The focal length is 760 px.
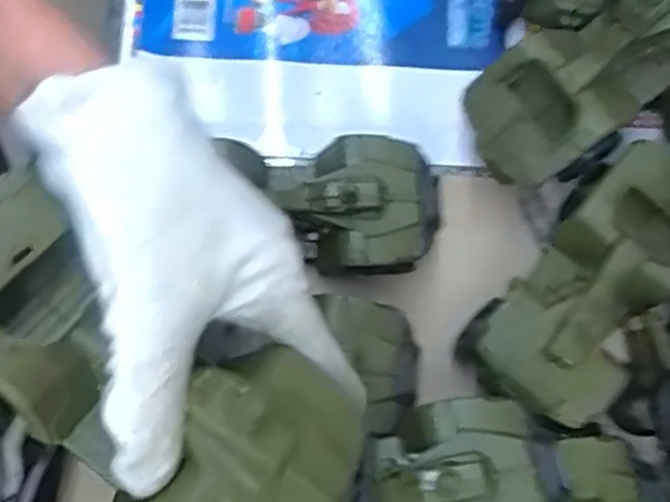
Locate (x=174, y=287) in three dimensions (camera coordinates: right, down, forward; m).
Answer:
(-0.054, 0.012, 0.254)

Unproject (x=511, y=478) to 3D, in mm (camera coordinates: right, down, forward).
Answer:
(84, 109, 378)

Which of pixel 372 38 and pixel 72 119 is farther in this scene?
pixel 372 38

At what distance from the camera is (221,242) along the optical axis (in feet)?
0.866

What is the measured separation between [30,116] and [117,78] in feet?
0.106

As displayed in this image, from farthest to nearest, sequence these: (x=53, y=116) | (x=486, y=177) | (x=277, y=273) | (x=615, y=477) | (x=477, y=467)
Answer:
(x=486, y=177), (x=615, y=477), (x=477, y=467), (x=277, y=273), (x=53, y=116)

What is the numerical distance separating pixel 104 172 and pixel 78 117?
21 mm

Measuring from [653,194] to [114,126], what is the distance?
338mm

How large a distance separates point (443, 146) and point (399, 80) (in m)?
0.055

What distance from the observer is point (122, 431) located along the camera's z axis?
246 millimetres

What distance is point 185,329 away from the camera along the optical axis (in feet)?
0.842

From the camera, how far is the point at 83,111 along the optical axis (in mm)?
253

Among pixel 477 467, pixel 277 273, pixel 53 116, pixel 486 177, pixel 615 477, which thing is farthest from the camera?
pixel 486 177

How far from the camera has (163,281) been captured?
25.1cm

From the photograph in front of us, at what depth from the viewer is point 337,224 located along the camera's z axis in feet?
1.466

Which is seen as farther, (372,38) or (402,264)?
(372,38)

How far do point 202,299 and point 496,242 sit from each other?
30.4cm

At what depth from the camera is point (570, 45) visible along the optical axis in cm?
46.8

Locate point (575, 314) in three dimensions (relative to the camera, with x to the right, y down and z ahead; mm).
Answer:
(134, 35, 441)

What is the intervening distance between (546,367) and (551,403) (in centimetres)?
2.2

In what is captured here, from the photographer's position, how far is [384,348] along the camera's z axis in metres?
0.442

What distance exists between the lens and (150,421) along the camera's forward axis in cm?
24.6

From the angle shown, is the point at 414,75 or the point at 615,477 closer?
the point at 615,477
